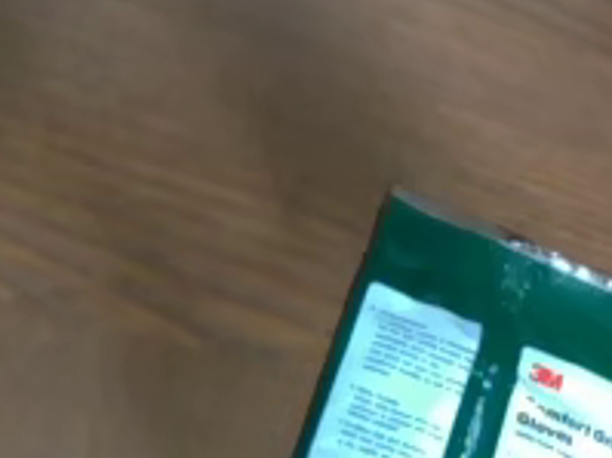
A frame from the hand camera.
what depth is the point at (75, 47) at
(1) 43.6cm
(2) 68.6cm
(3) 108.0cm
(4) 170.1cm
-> 1
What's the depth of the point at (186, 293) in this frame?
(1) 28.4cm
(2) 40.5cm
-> 2
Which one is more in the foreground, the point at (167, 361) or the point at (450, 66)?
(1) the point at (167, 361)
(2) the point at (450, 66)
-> 1
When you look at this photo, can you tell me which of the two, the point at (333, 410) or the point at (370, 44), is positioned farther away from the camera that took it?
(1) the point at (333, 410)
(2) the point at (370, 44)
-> 2
